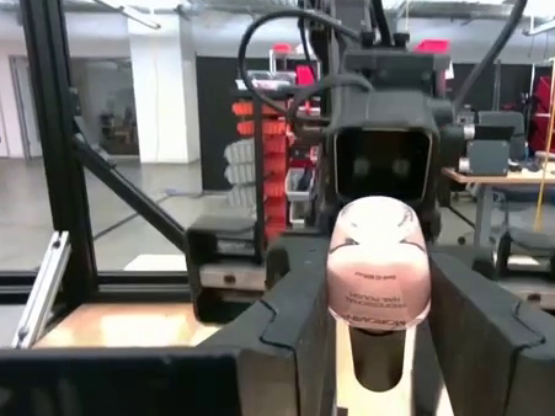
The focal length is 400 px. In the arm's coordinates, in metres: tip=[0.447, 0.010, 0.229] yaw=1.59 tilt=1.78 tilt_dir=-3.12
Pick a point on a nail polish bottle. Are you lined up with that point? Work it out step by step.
Nail polish bottle: at (379, 277)
Where the gripper would land if it went straight down: (374, 265)
Offset right in the picture ≈ 0.000 m
Offset up in the picture ≈ -0.020 m
Picture right, in the arm's axes = (cos(yaw), sin(yaw)) = (cos(1.59), sin(1.59)) = (-0.019, 1.000)
Picture up, in the arm's axes = (-sin(yaw), cos(yaw)) = (-1.000, -0.019)
Move = offset right × picture right + offset up × picture up = 0.000 × (-0.019, 1.000) + (-0.020) × (-1.000, -0.019) = (0.020, 0.000) m
New position = tip + move = (0.447, 0.010) + (0.020, 0.000) = (0.467, 0.010) m
Distance to move = √(0.020² + 0.000²) = 0.02000 m
Lined up (within 0.02 m)? 0.02000 ≥ 0.02, so no
